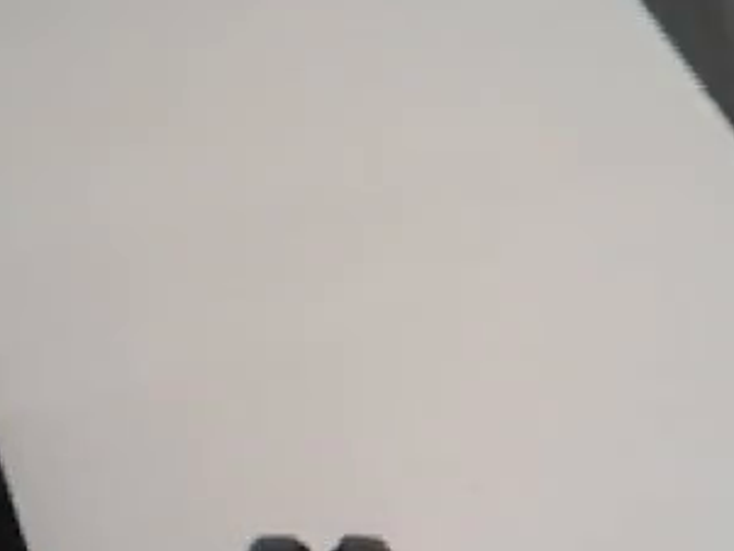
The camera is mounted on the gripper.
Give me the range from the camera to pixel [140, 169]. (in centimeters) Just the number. 46.3
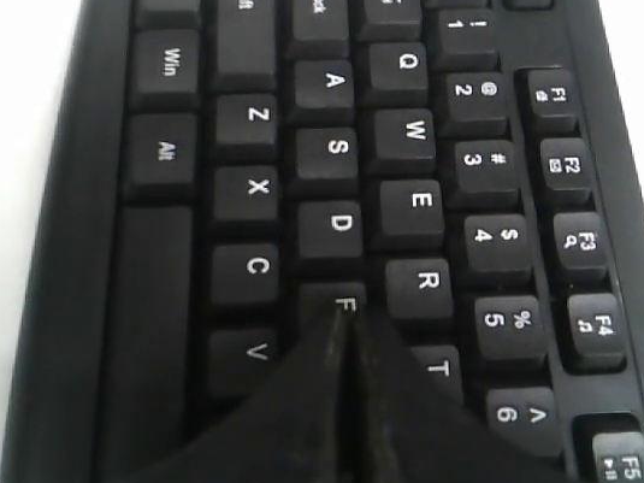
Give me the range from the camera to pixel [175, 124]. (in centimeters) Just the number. 14.3
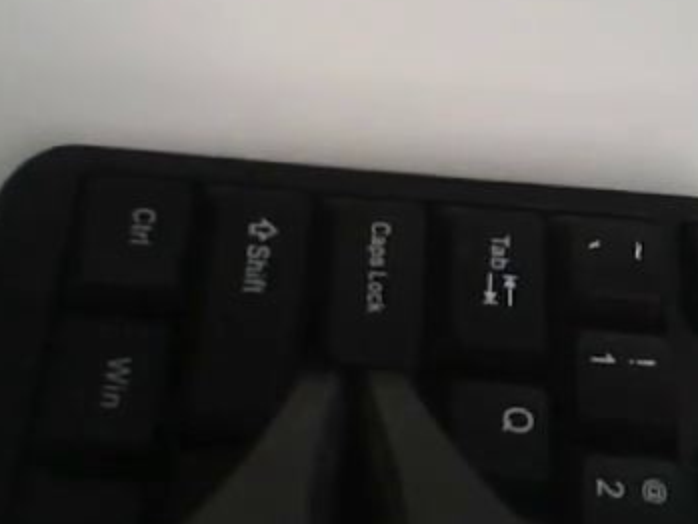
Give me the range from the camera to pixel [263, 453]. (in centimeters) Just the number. 9.5
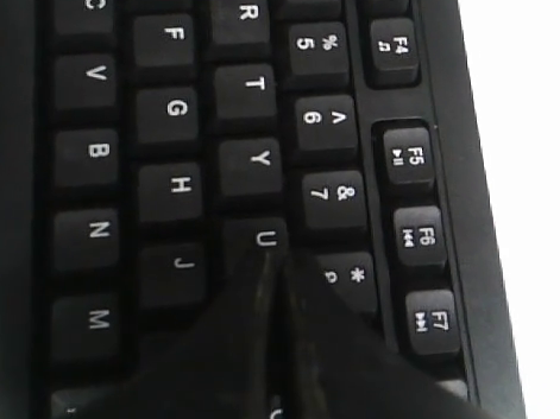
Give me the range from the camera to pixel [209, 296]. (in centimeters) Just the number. 13.4
